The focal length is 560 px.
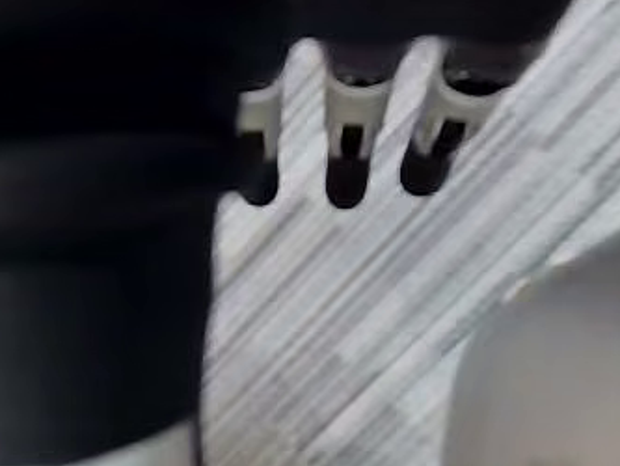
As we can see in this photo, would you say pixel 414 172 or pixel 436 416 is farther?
pixel 436 416

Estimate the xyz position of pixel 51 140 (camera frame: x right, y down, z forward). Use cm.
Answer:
(-2.1, -0.7, 4.5)

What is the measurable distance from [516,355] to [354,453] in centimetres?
41.1

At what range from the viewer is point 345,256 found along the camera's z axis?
669 millimetres

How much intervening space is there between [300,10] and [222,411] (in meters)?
0.637

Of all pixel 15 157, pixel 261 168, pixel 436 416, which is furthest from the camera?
pixel 436 416

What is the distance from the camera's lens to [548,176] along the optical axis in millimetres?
609

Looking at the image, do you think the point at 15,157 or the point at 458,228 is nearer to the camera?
the point at 15,157

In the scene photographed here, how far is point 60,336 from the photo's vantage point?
0.047 metres

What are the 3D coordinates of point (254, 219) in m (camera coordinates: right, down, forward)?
(-0.075, -0.018, 0.751)

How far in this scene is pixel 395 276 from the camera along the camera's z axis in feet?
2.072

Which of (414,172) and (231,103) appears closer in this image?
(231,103)

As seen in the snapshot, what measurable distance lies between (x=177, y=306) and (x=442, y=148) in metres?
0.110

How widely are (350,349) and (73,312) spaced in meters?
0.586

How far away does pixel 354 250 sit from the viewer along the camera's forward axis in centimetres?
66.8

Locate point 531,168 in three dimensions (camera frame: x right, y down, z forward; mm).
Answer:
(228, -63, 620)

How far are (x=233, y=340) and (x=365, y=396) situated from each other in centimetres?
18.9

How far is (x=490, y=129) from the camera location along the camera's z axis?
2.166 ft

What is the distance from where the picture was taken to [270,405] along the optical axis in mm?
626

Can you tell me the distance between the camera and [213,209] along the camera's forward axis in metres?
0.059

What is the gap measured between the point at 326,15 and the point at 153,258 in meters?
0.038

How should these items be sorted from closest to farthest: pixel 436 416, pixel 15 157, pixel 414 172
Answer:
pixel 15 157
pixel 414 172
pixel 436 416

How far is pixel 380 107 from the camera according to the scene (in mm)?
137
